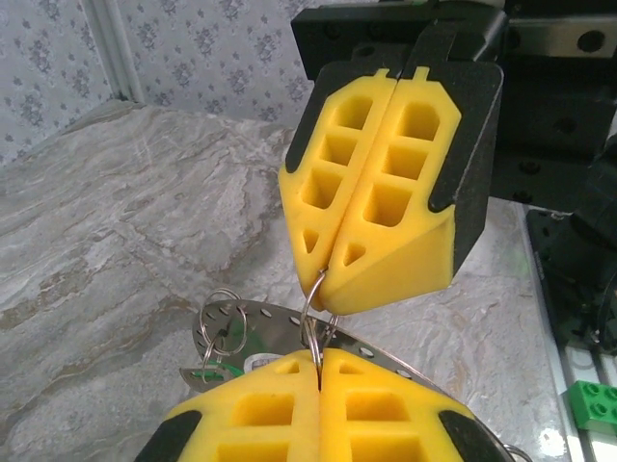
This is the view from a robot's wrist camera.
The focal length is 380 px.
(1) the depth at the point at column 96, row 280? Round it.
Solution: 39 centimeters
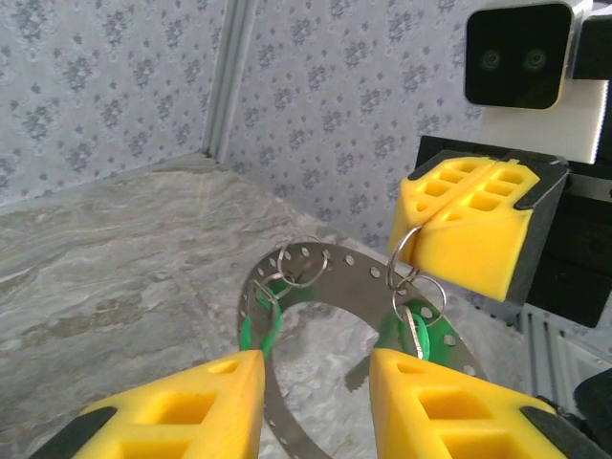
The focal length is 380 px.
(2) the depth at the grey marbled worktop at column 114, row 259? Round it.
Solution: 48 centimeters
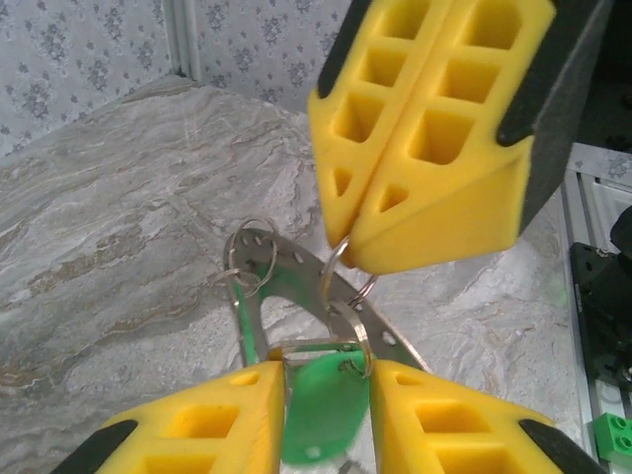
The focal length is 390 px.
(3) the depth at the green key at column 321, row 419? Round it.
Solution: 11 centimeters
